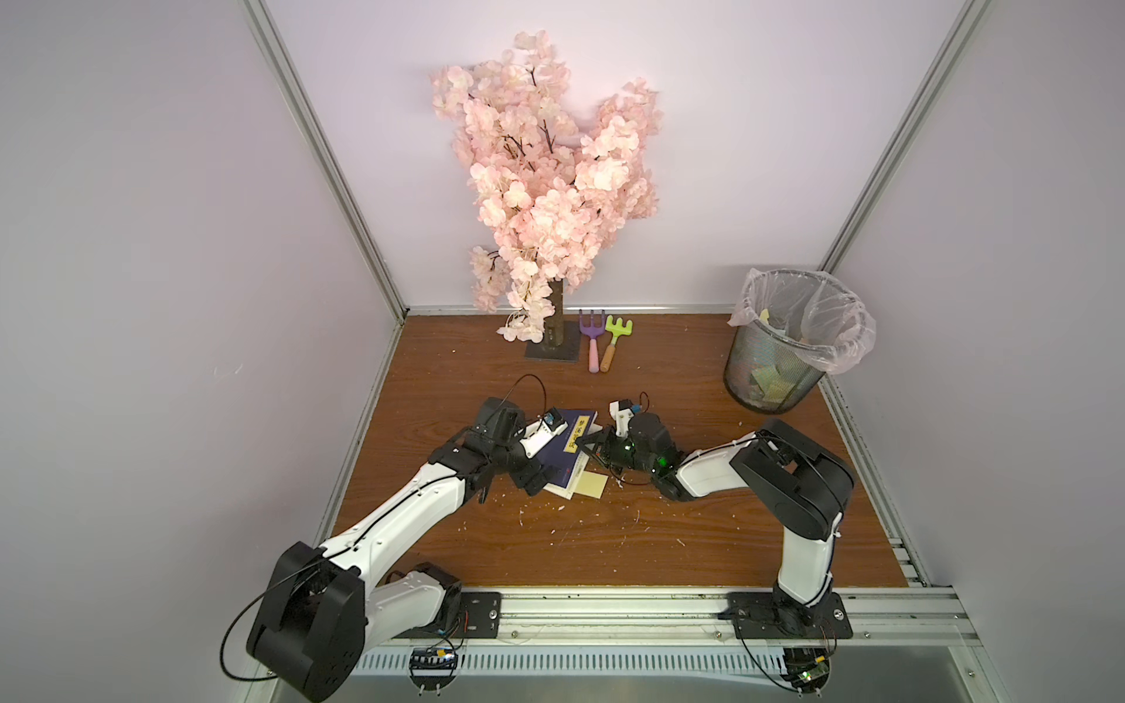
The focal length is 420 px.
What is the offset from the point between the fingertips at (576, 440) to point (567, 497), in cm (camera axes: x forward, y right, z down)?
-2.7, -2.0, 11.3
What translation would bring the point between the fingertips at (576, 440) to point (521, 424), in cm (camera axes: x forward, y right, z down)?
-12.0, -10.4, -5.6
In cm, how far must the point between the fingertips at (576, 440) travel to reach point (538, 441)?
17.7
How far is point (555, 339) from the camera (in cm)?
112.6
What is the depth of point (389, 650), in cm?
72.8
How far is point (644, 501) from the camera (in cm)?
88.6
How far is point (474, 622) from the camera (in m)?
0.742
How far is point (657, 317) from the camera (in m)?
1.233
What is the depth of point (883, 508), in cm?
89.6
